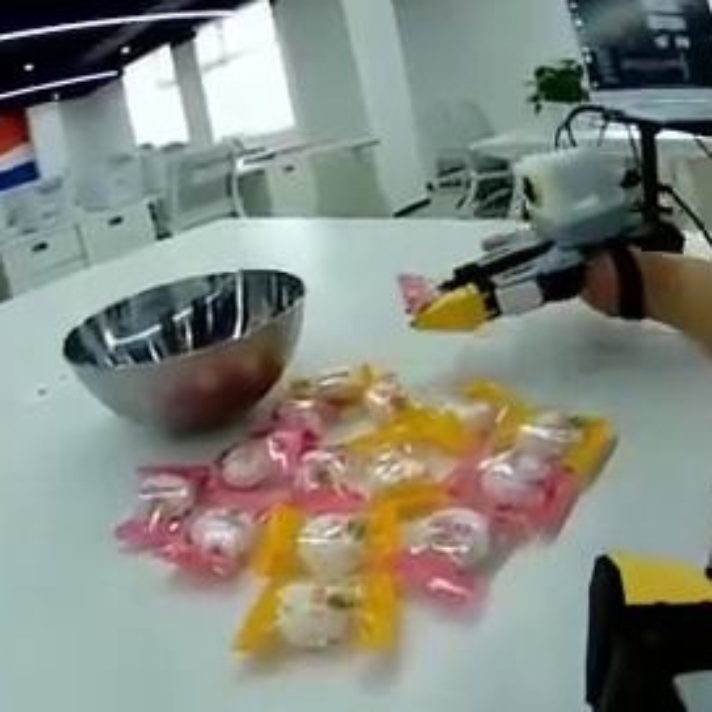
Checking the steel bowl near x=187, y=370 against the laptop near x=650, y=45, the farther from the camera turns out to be the laptop.
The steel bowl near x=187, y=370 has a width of 16.0 cm.
